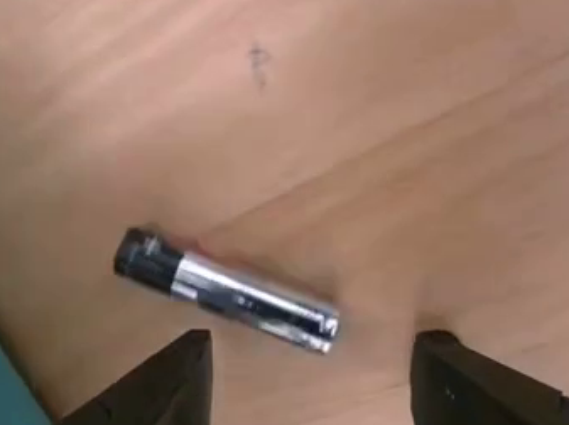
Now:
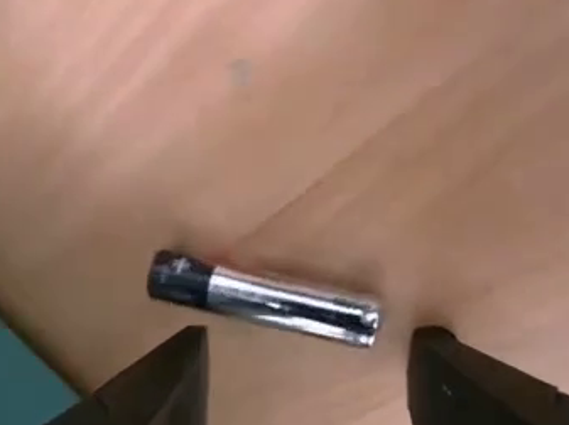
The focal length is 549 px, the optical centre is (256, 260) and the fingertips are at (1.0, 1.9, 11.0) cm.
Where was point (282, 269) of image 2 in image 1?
[253, 263]
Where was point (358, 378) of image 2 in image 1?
[307, 383]
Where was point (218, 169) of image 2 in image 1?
[212, 151]
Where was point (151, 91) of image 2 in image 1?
[162, 59]
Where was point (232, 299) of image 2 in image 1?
[197, 287]
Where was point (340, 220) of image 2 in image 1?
[320, 223]
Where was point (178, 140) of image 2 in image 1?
[178, 115]
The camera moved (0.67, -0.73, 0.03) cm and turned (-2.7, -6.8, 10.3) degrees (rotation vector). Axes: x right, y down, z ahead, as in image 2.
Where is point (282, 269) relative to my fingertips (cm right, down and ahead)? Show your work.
In image 1: (253, 263)
Lens distortion: small
With the camera's turn undone = (253, 263) rotated by (2.7, 6.8, -10.3) degrees = (316, 232)
Parallax in y = 232 - 269 = -37 px
Pixels from centre = 232 - 260 = -28 px
Depth = (focal length × move down - pixels from centre × move ahead) / parallax = (549 × (-0.73) - (-28) × 0.03) / (-37) = (-400.77 - (-0.84)) / (-37) = -399.93 / (-37) = 10.8 cm
Right of the camera = (x - centre x) × depth / focal length = (282 - 256) × 10.8 / 549 = 0.5 cm
Down from the camera = (y - centre y) × depth / focal length = (269 - 260) × 10.8 / 549 = 0.2 cm
From the fingertips = (right, down, depth) - fingertips = (0.5, 0.2, 10.8) - (1.0, 1.9, 11.0) = (-0.5, -1.7, -0.2) cm
Would the fingertips close on that exact spot? maybe
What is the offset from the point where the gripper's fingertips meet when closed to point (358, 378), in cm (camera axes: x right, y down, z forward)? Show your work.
In image 1: (307, 383)
Lens distortion: small
With the camera's turn undone = (307, 383) rotated by (2.7, 6.8, -10.3) degrees = (392, 341)
Parallax in y = 341 - 378 = -37 px
Pixels from centre = 341 - 260 = 81 px
Depth = (focal length × move down - pixels from centre × move ahead) / parallax = (549 × (-0.73) - 81 × 0.03) / (-37) = (-400.77 - 2.43) / (-37) = -403.2 / (-37) = 10.9 cm
Right of the camera = (x - centre x) × depth / focal length = (358 - 256) × 10.9 / 549 = 2.0 cm
Down from the camera = (y - centre y) × depth / focal length = (378 - 260) × 10.9 / 549 = 2.3 cm
From the fingertips = (right, down, depth) - fingertips = (2.0, 2.3, 10.9) - (1.0, 1.9, 11.0) = (1.0, 0.4, -0.1) cm
Would the fingertips close on that exact spot? yes
